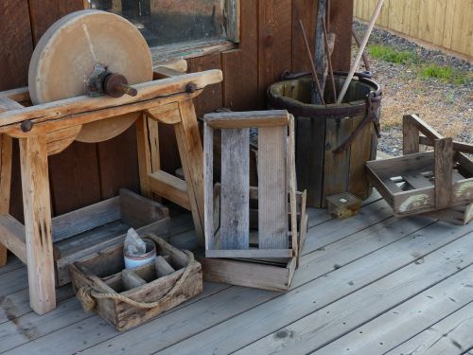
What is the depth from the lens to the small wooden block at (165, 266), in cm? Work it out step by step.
Opposite edges: (157, 255), (165, 275)
Real size across the line of sight ~ 9.7 cm
Size in pixels = sqrt((165 - 157)**2 + (275 - 255)**2) = 22 px
Focal length ~ 650 px
Depth = focal length * real size / size in pixels = 650 * 9.7 / 22 = 286.6 cm
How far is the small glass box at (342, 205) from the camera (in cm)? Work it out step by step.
Opposite edges: (326, 204), (362, 204)
Real size across the line of sight ~ 20.0 cm
Size in pixels = 362 - 326 = 36 px
Depth = focal length * real size / size in pixels = 650 * 20.0 / 36 = 361.1 cm
